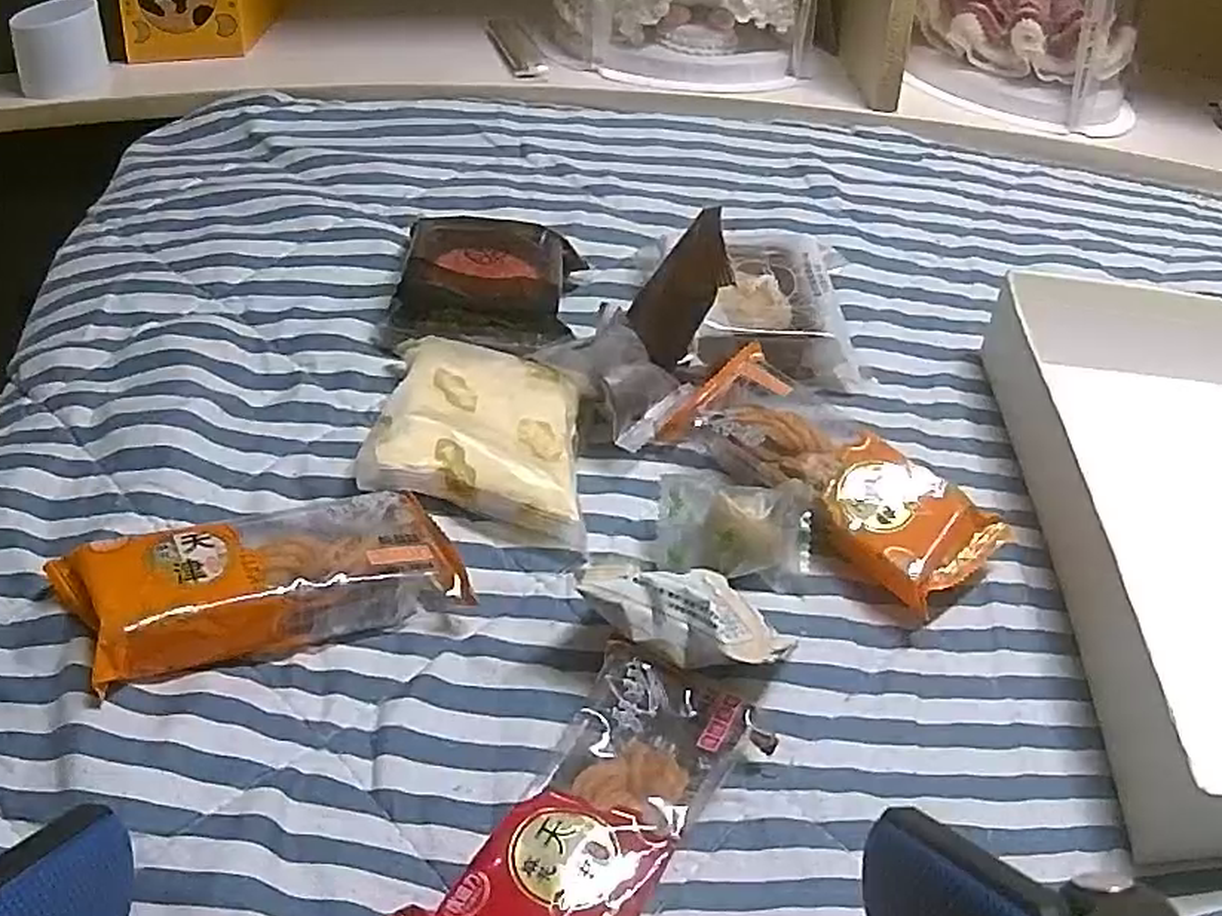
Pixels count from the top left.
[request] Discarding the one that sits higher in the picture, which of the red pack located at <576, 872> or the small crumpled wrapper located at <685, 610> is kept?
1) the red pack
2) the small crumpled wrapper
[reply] 1) the red pack
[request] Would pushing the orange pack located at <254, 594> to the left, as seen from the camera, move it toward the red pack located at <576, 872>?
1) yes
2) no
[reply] 2) no
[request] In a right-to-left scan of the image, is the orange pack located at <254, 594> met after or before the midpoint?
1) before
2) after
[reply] 2) after
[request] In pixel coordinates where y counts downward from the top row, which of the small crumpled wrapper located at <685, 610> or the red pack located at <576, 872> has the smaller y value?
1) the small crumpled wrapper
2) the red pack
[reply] 1) the small crumpled wrapper
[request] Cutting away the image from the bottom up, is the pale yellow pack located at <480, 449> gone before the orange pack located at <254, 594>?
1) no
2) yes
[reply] 1) no
